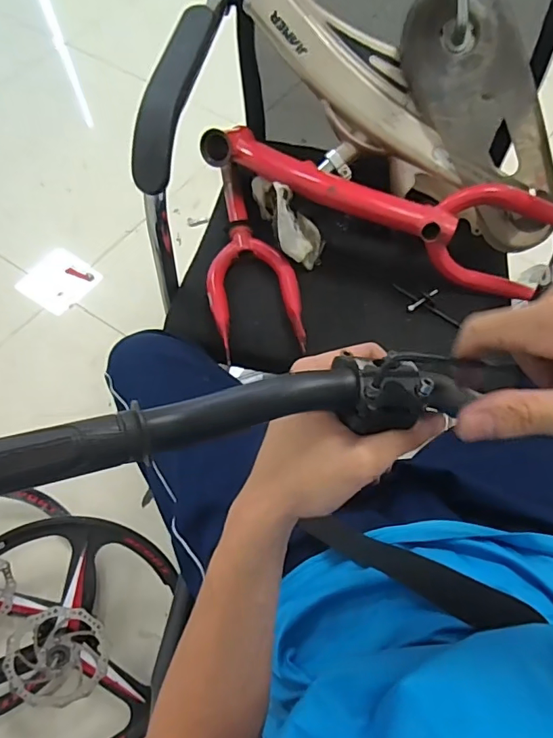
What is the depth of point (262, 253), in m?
0.686
